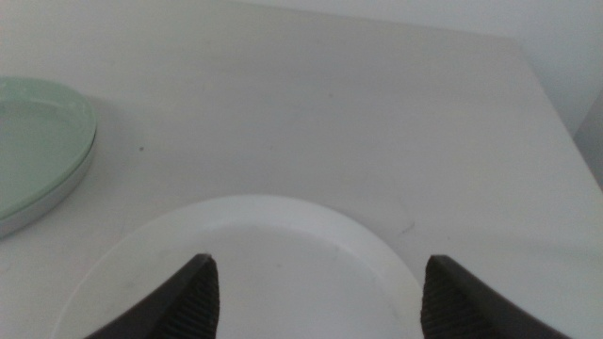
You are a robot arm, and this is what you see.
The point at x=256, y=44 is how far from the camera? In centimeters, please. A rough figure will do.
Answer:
I'd estimate 50 centimeters.
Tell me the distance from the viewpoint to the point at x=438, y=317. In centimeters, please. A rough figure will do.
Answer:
Close to 11 centimeters.
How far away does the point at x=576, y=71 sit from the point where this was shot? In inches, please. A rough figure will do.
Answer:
23 inches or so.
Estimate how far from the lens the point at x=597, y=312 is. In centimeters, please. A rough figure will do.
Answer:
Around 25 centimeters.
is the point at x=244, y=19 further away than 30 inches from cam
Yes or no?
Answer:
No.
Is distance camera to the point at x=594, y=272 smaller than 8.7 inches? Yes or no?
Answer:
No.
